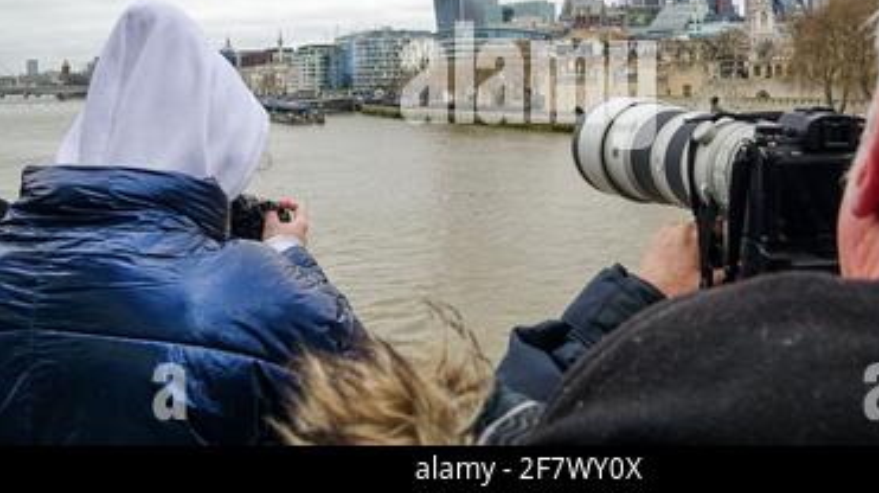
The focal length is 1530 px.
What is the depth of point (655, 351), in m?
1.522
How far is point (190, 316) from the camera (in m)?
2.013
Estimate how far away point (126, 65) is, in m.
2.229
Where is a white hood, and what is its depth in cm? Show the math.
Location: (167, 105)
Opposite edges: (95, 67), (261, 152)
Apparent size = sqrt((261 - 95)**2 + (152 - 67)**2) = 186 px
True size ~ 27.0 cm
Depth = focal length * true size / apparent size = 1530 * 27.0 / 186 = 222.1 cm
